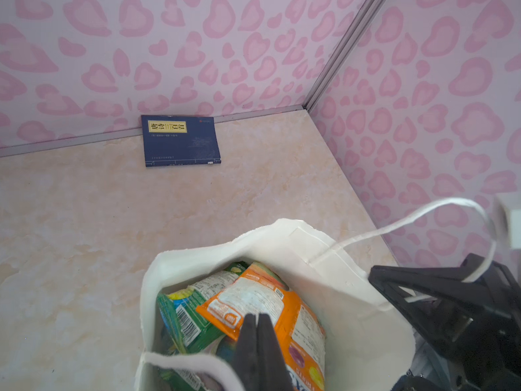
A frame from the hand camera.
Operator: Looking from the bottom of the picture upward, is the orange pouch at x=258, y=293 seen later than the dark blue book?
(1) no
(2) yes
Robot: (1) no
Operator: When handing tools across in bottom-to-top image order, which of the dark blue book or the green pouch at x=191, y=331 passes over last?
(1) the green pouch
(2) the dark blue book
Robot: (2) the dark blue book
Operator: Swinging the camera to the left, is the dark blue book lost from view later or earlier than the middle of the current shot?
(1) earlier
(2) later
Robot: (2) later
